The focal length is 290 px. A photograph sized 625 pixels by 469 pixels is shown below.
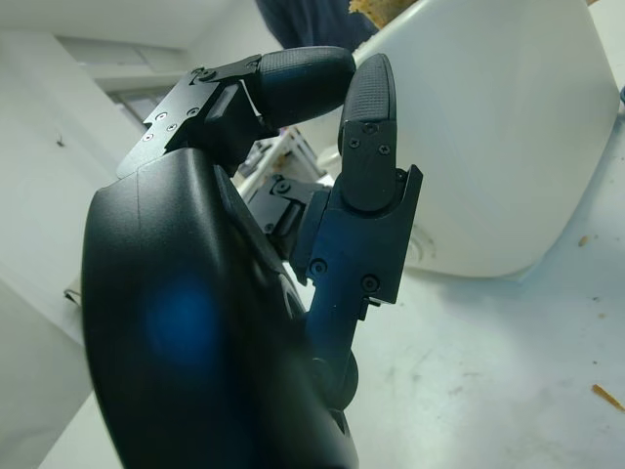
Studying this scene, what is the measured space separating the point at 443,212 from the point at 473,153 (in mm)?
31

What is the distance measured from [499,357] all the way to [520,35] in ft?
0.476

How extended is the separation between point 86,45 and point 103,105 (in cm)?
53.0

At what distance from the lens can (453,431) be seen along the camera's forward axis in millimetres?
128

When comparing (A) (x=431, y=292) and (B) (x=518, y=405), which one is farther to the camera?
(A) (x=431, y=292)

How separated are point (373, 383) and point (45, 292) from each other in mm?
1498

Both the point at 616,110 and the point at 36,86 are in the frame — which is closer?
the point at 616,110

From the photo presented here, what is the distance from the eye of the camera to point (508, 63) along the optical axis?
0.122m

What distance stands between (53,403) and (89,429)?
38.45 inches

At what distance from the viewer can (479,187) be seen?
0.134 m

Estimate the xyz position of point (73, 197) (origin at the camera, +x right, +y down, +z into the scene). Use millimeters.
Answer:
(-1149, -145, 1431)

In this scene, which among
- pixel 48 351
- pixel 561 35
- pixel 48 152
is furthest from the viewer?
pixel 48 152

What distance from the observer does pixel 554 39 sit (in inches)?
5.25

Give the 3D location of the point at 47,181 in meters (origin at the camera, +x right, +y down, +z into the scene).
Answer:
(-1.220, -0.216, 1.356)

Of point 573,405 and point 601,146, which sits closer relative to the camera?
point 573,405

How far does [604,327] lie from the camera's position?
118 mm

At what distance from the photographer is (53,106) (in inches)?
59.88

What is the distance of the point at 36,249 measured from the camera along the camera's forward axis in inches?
47.61

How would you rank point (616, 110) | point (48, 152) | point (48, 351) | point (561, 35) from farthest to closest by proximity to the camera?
point (48, 152) → point (48, 351) → point (616, 110) → point (561, 35)

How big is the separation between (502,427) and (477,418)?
10 mm

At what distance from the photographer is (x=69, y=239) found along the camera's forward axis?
1340mm

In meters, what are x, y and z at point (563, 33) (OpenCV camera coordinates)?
(0.127, -0.095, 0.137)

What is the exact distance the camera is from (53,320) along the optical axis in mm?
1149
